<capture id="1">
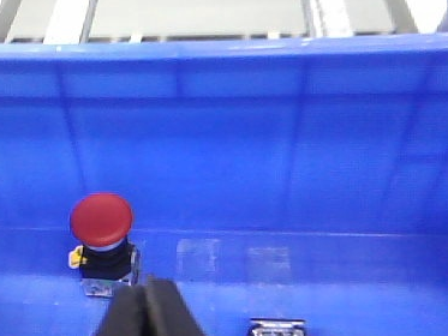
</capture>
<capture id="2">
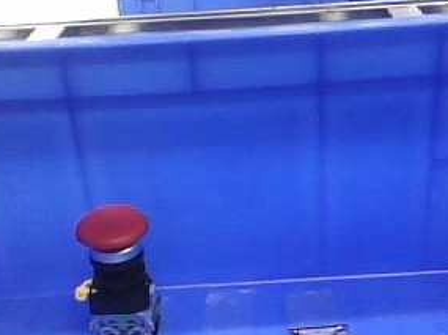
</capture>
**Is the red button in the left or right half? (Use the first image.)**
left

